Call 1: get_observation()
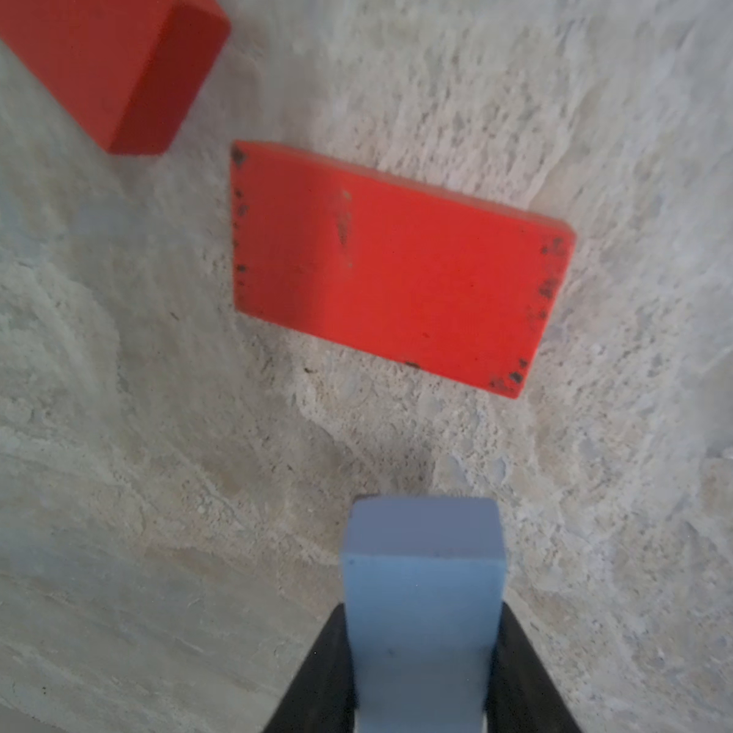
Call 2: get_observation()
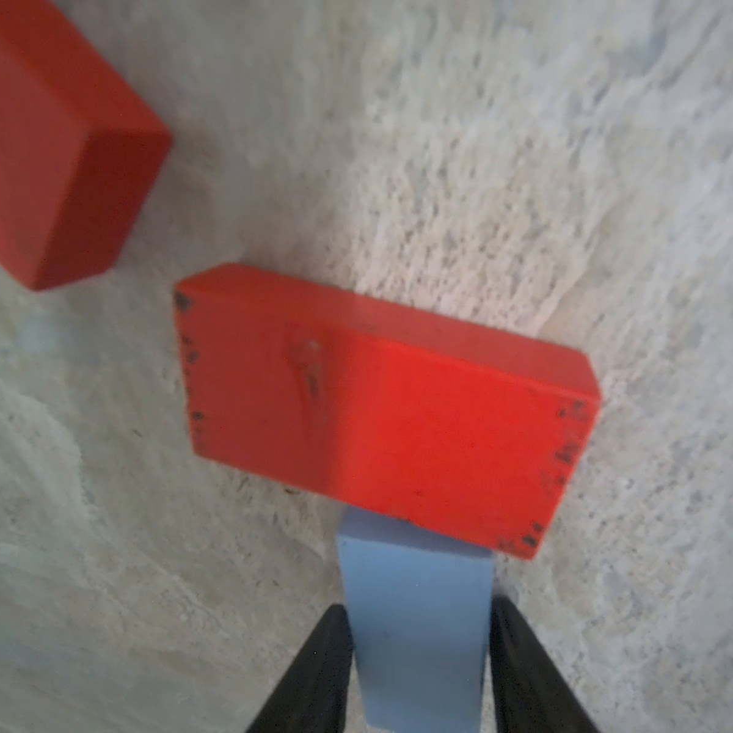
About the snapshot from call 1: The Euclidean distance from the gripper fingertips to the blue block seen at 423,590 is 1.3 in.
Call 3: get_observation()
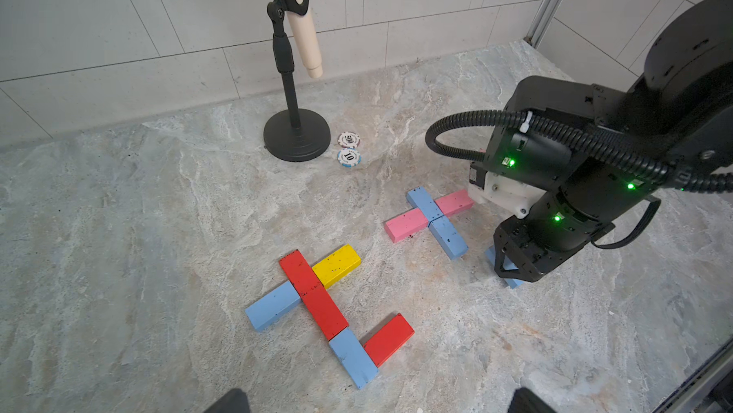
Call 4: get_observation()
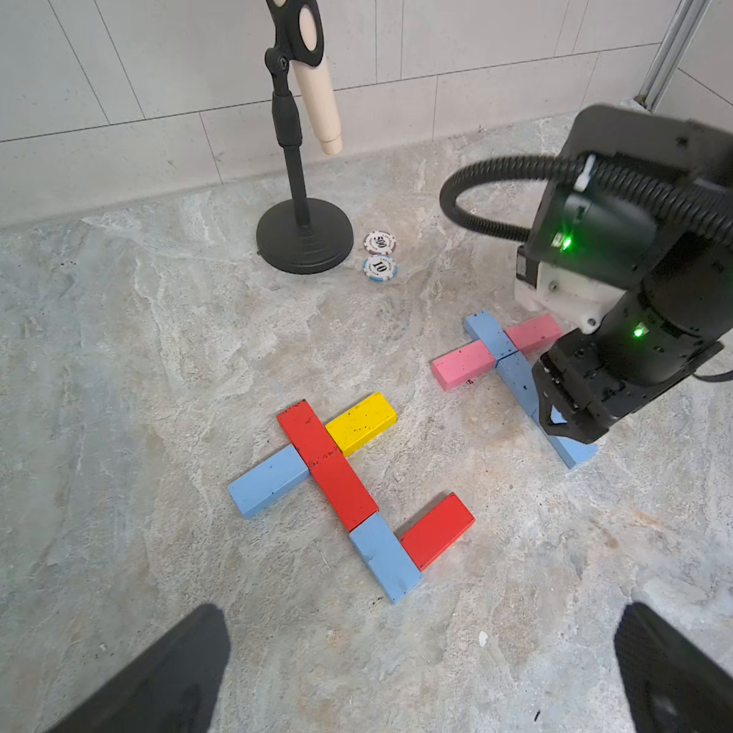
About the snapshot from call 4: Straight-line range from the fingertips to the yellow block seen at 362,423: 11.2 in.
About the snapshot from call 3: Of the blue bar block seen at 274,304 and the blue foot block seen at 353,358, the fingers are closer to the blue foot block.
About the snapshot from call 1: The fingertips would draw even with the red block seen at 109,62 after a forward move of 0.8 in.
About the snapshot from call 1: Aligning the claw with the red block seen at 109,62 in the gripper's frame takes 2.0 in to the left and 4.0 in up.
